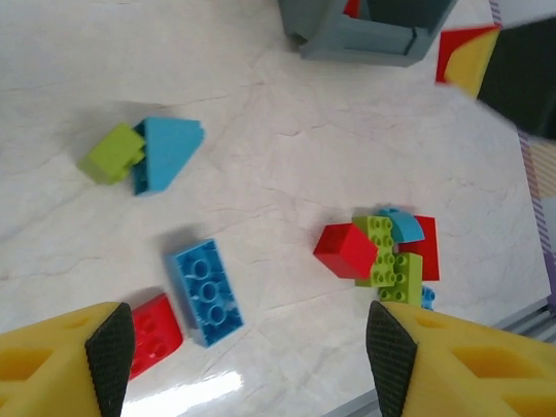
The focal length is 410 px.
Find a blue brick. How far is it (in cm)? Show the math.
Pixel: (204, 291)
Opposite edges: (188, 248), (224, 337)
Size in the image = √((224 - 188)² + (337 - 248)²) = 96 px
True size ≈ 6.3 cm
Depth = focal length × true size / size in the image = 410 × 6.3 / 96 = 26.9 cm
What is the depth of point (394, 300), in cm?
36.9
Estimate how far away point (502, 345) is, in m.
0.068
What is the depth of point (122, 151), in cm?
24.1
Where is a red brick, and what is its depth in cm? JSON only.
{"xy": [155, 329], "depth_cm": 24.5}
